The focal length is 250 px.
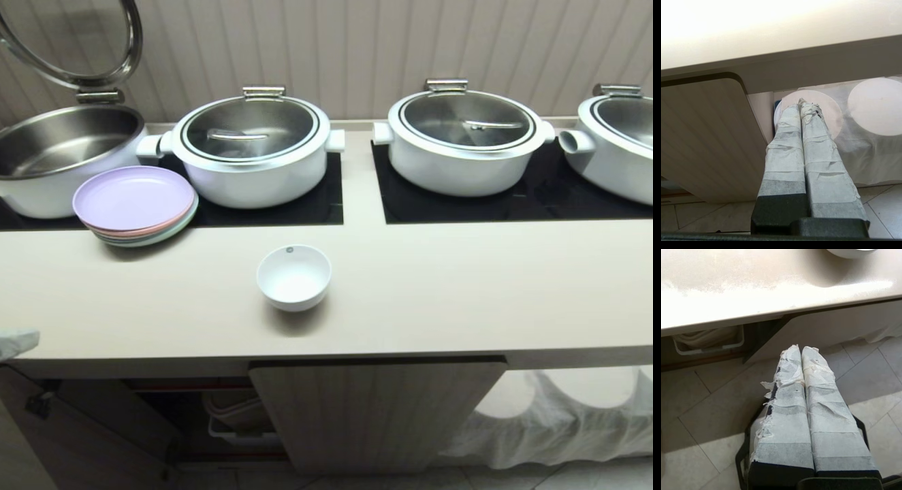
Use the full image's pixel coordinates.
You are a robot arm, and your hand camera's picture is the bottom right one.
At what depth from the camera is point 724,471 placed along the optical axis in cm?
119.4

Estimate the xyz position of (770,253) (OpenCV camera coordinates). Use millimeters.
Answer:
(-16, -171, 366)

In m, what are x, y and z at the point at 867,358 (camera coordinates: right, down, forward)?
(0.503, -0.062, 1.462)

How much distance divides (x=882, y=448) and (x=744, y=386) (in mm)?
860

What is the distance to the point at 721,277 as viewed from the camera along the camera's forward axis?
343mm

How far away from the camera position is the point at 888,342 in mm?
1500

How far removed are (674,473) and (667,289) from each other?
1.066 metres

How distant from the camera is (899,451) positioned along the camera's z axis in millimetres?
1439

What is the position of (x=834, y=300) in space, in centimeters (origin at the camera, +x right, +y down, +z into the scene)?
(8.1, -10.6, 38.5)

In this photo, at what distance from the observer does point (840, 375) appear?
1.413m

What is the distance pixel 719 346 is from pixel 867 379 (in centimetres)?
88.8

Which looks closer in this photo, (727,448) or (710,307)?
(710,307)

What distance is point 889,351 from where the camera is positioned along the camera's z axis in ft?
4.912

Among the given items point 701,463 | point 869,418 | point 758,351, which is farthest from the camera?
point 869,418

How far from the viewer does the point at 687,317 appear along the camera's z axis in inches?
12.72

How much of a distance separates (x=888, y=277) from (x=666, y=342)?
0.969 meters

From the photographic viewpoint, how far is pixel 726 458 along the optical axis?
3.950 feet

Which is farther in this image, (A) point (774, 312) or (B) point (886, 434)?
(B) point (886, 434)

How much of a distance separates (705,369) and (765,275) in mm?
941

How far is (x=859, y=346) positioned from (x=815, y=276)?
114.9 centimetres

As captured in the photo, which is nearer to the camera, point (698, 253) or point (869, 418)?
point (698, 253)

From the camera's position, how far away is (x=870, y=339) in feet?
3.883

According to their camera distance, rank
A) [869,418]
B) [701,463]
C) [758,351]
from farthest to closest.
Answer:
[869,418] > [701,463] > [758,351]
